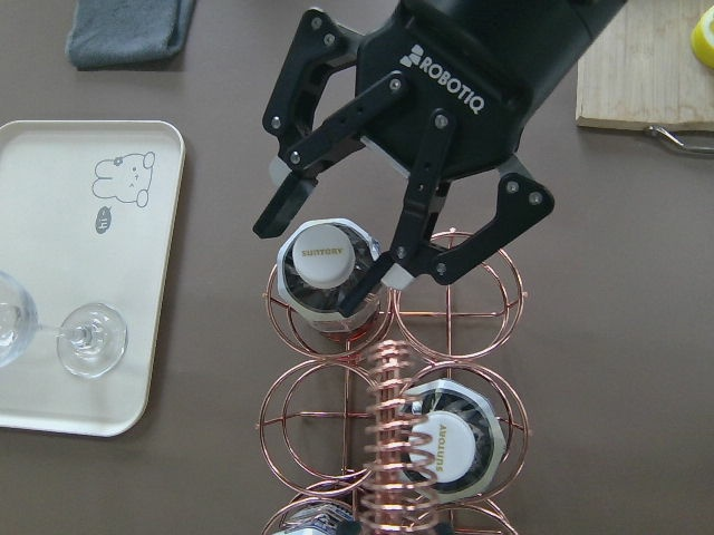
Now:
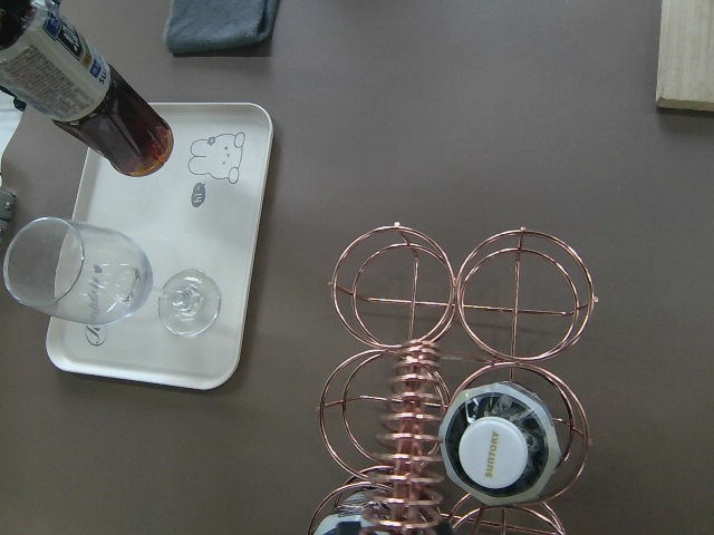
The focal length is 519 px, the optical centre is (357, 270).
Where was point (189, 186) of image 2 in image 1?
[93, 211]
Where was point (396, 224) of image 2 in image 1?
hidden
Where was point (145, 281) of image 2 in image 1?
[27, 320]
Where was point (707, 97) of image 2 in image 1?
[625, 116]
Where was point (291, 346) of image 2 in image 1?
[206, 383]
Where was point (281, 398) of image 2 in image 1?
[195, 442]
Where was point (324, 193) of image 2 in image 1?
[240, 216]
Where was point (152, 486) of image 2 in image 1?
out of view
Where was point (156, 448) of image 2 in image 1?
[55, 505]
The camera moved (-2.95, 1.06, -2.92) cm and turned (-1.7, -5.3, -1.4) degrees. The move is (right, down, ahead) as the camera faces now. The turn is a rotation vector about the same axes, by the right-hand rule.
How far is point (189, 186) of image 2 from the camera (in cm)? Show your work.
Same point in image 1: (93, 211)
Lens distortion: small
Without the rotation = (93, 211) rotated by (1.7, 5.3, 1.4) degrees = (152, 192)
Parallax in x = 152 - 189 = -37 px
Pixels from centre = 152 - 357 = -205 px
Depth = (focal length × move right - pixels from centre × move ahead) / parallax = (519 × (-2.95) - (-205) × (-2.92)) / (-37) = (-1531.05 - 598.6) / (-37) = -2129.65 / (-37) = 57.6 cm
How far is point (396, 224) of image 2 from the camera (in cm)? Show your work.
Same point in image 1: hidden, so can't triangulate
Depth ≈ 50.9 cm
